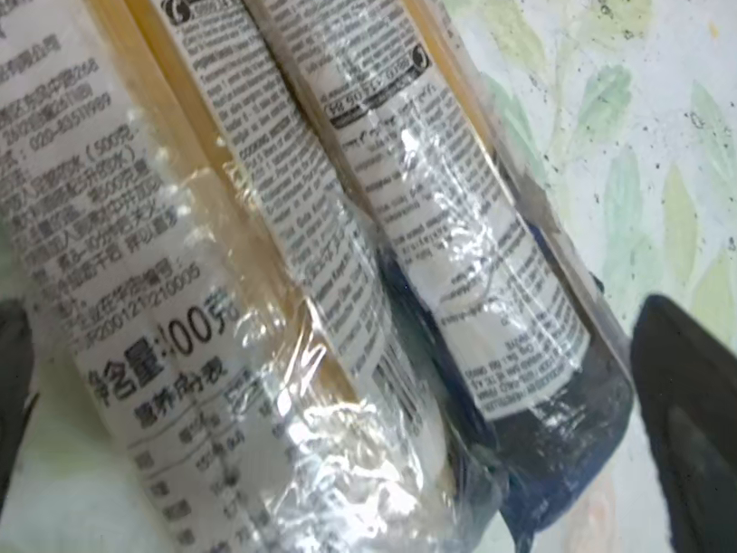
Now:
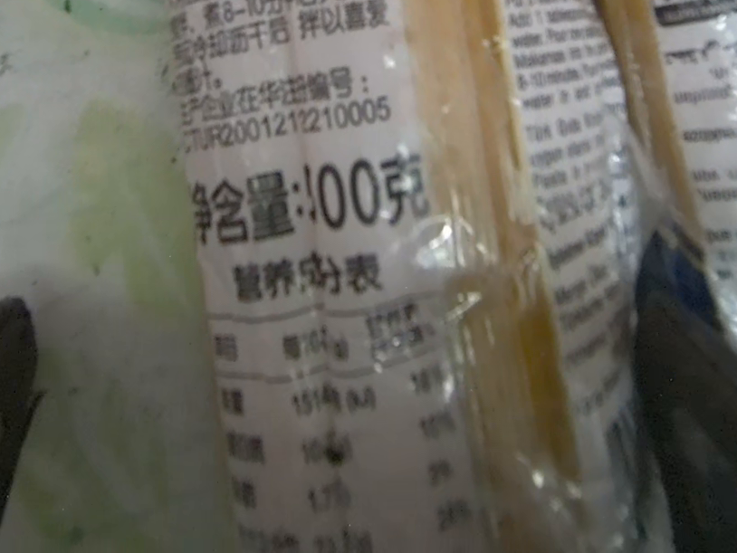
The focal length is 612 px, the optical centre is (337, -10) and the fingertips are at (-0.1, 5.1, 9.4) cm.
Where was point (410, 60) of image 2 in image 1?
[202, 234]
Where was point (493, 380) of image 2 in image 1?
[307, 385]
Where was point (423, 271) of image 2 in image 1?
[247, 349]
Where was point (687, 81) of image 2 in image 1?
[358, 158]
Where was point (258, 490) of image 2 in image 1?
[194, 530]
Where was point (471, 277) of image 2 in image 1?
[274, 338]
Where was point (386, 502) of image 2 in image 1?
[267, 487]
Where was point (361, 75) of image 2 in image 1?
[175, 258]
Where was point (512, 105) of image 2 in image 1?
[268, 226]
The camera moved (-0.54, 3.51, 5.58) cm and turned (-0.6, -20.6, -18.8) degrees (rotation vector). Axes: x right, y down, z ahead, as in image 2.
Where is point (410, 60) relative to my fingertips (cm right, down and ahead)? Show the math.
In image 1: (202, 234)
Lens distortion: small, but non-square pixels can throw off triangulation
Depth by eye ≈ 8.1 cm
Right of the camera = (x - centre x) × depth / focal length = (410 - 337) × 8.1 / 612 = 1.0 cm
Down from the camera = (y - centre y) × depth / focal length = (60 - (-10)) × 8.1 / 612 = 0.9 cm
From the fingertips = (right, down, depth) - fingertips = (1.0, 0.9, 8.1) - (-0.1, 5.1, 9.4) = (1.1, -4.2, -1.3) cm
If I closed now, would that point be between the fingertips? no
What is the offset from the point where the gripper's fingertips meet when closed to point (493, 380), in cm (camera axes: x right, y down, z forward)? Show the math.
In image 1: (307, 385)
Lens distortion: small, but non-square pixels can throw off triangulation
Depth by eye ≈ 7.9 cm
Right of the camera ≈ 2.0 cm
Down from the camera ≈ 4.7 cm
From the fingertips = (right, down, depth) - fingertips = (2.0, 4.7, 7.9) - (-0.1, 5.1, 9.4) = (2.1, -0.4, -1.5) cm
If I closed now, would that point be between the fingertips? maybe
